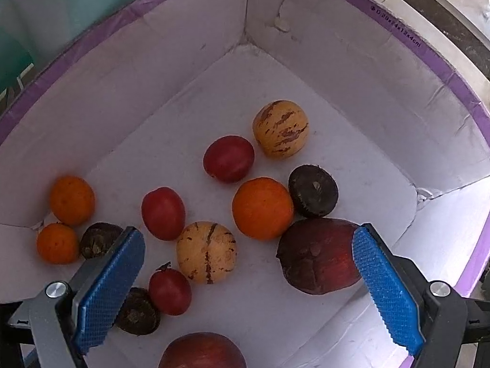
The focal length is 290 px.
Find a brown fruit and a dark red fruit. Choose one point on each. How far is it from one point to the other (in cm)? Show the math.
Brown fruit: at (281, 124), depth ≈ 20.7 cm
Dark red fruit: at (228, 159), depth ≈ 21.3 cm
Offset in the image plane ≈ 4.5 cm
Depth offset = 21.3 − 20.7 = 0.6 cm
Total distance = √(offset in the image plane² + depth offset²) = √(4.5² + 0.6²) = 4.5 cm
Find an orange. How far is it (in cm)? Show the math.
Location: (262, 206)
Opposite edges: (255, 178), (270, 239)
Size in the image = √((270 − 255)² + (239 − 178)²) = 63 px
Real size ≈ 4.3 cm
Depth = focal length × real size ÷ size in the image = 290 × 4.3 ÷ 63 = 19.8 cm
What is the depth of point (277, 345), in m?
0.19
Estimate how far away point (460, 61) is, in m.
0.83
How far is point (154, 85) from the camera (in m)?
0.23
